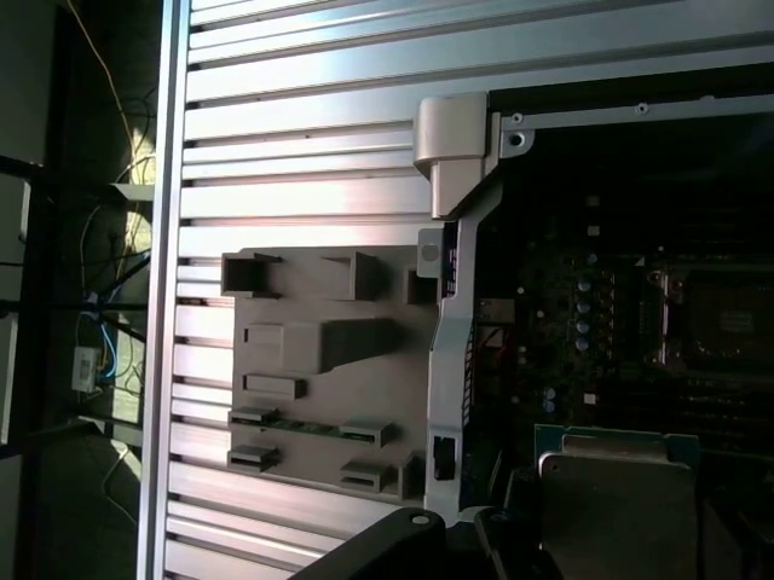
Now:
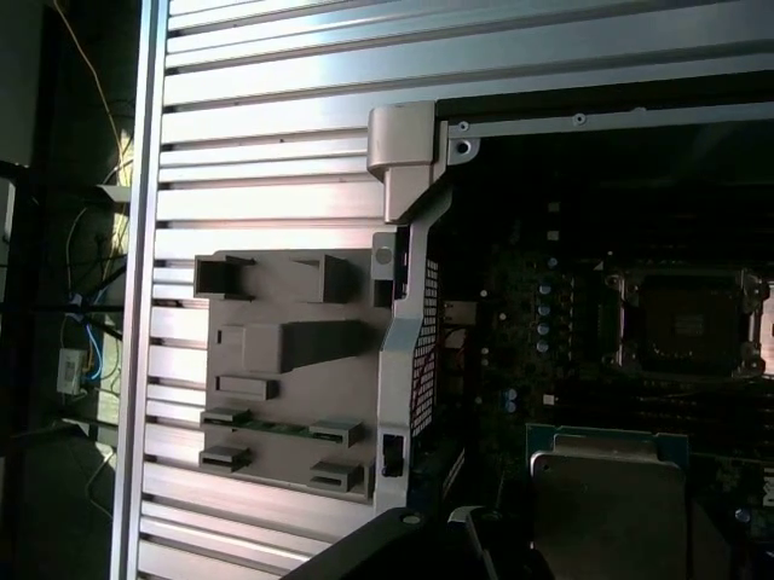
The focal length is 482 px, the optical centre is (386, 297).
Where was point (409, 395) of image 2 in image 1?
[461, 397]
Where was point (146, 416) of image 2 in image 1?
[172, 415]
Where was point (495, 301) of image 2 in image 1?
[531, 298]
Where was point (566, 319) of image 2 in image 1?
[607, 317]
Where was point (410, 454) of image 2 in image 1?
[461, 457]
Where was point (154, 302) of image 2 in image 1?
[178, 301]
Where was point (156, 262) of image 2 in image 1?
[180, 260]
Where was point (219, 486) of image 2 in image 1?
[247, 486]
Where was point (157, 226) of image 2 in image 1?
[181, 224]
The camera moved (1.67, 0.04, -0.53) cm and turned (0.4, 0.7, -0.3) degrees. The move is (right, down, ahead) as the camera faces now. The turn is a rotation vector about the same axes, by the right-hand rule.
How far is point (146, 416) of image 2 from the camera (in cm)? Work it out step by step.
In image 1: (172, 415)
Lens distortion: small
With the camera's turn undone = (172, 415) rotated by (-0.4, -0.7, 0.3) degrees = (164, 418)
Disparity in x = 164 - 146 = 18 px
Pixels from centre = 164 - 386 = -222 px
Depth = (focal length × move right - pixels from centre × move ahead) / disparity = (482 × 1.67 - (-222) × (-0.53)) / 18 = (804.94 - 117.66) / 18 = 687.28 / 18 = 38.2 cm
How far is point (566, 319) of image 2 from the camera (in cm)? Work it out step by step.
In image 1: (607, 317)
Lens distortion: small
With the camera's turn undone = (607, 317) rotated by (-0.4, -0.7, 0.3) degrees = (600, 321)
Disparity in x = 600 - 566 = 34 px
Pixels from centre = 600 - 386 = 214 px
Depth = (focal length × move right - pixels from centre × move ahead) / disparity = (482 × 1.67 - 214 × (-0.53)) / 34 = (804.94 - (-113.42)) / 34 = 918.36 / 34 = 27.0 cm
